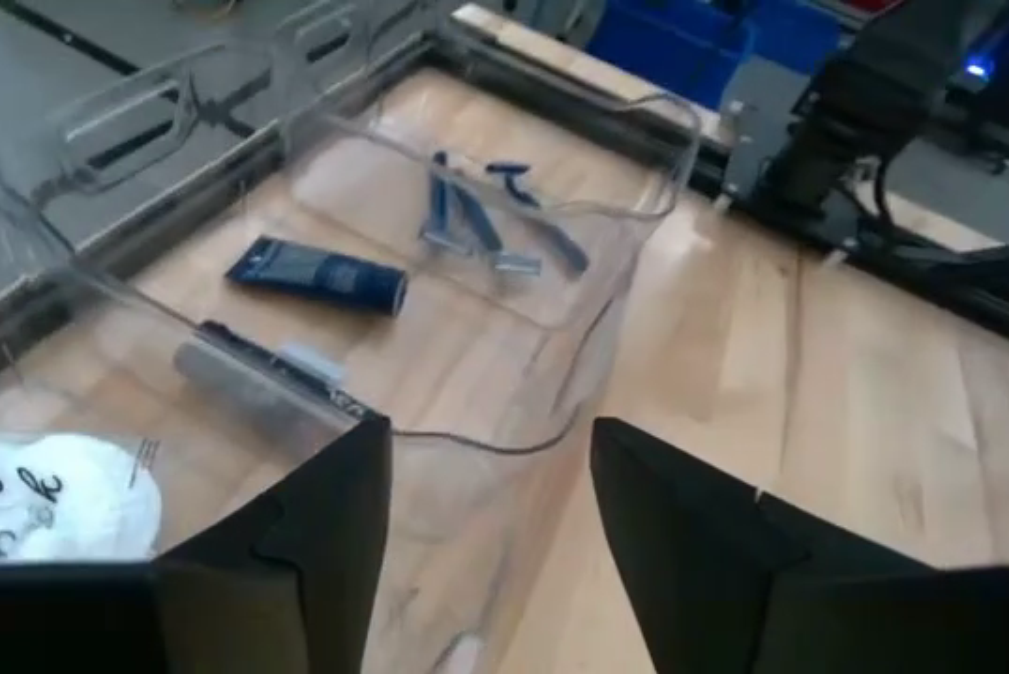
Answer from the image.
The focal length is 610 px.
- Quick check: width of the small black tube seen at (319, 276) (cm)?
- 3.0 centimetres
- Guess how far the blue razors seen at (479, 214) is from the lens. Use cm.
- 44.4 centimetres
